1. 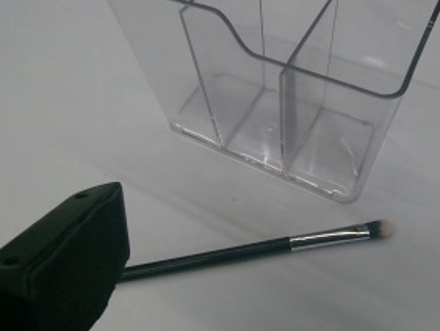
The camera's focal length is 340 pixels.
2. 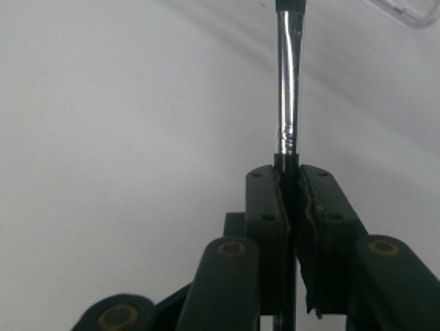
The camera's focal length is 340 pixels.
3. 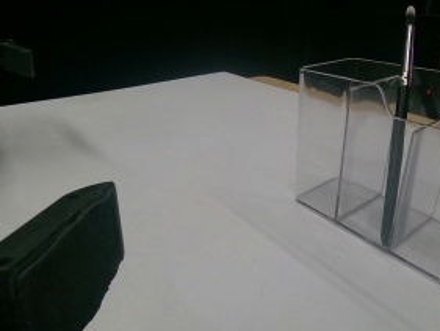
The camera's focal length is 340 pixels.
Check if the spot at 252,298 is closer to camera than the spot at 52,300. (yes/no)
no
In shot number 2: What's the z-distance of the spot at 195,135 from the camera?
The spot at 195,135 lies at roughly 143 mm from the camera.
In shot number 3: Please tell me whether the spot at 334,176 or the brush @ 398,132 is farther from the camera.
Ranking the spot at 334,176 and the brush @ 398,132 by depth, the farther comes out as the spot at 334,176.
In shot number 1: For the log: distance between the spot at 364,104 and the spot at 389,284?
distance from the spot at 364,104 to the spot at 389,284 is roughly 97 mm
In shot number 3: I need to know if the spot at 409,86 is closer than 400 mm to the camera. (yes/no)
yes
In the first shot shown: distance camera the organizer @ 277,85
From where the picture was taken, the organizer @ 277,85 is about 130 mm away.
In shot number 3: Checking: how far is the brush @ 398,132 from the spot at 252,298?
The vector from the brush @ 398,132 to the spot at 252,298 has a length of 119 mm.
